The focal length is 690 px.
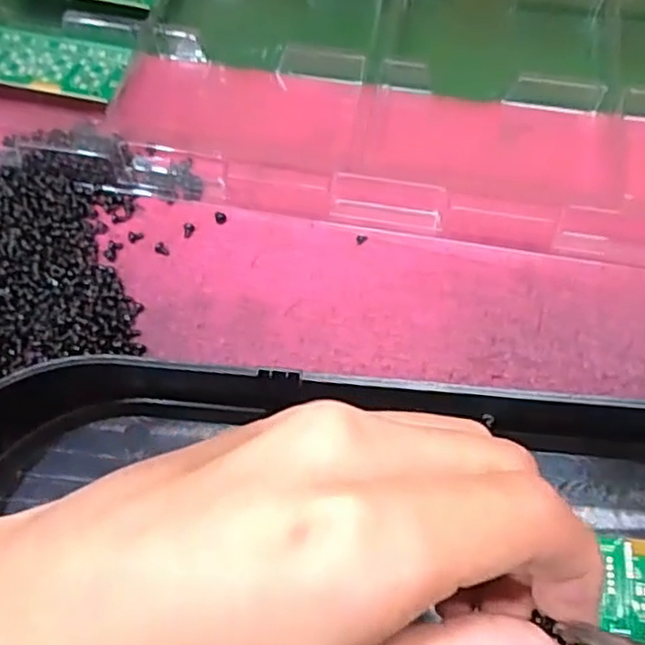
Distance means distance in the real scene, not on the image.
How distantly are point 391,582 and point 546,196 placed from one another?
247 millimetres

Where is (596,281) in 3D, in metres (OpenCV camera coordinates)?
(0.120, -0.018, 0.304)

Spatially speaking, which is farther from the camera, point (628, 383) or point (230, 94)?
point (230, 94)

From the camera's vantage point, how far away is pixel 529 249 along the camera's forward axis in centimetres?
31.0

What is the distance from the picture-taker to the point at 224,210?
32.0 centimetres

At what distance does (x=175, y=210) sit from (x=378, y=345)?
0.378 ft

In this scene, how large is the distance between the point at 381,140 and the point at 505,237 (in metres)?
0.08

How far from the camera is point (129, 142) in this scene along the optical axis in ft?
1.10

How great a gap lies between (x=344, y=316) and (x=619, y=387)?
4.61 inches

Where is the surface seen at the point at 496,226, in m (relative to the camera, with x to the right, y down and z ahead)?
(0.079, -0.044, 0.316)

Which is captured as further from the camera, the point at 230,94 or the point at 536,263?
the point at 230,94

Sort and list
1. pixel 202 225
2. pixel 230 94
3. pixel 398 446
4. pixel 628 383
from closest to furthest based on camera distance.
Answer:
pixel 398 446, pixel 628 383, pixel 202 225, pixel 230 94

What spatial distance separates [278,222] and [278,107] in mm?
68

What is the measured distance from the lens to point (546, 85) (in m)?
0.34

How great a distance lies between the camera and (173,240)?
12.39 inches

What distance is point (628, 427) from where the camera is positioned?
0.894 ft

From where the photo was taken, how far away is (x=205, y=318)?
11.77 inches

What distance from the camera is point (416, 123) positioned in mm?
343

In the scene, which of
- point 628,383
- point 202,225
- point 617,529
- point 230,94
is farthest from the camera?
point 230,94

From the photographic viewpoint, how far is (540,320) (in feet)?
0.97

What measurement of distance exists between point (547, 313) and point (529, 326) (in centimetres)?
1.1

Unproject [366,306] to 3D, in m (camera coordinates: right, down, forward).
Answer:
(0.019, -0.007, 0.301)

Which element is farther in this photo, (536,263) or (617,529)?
(536,263)
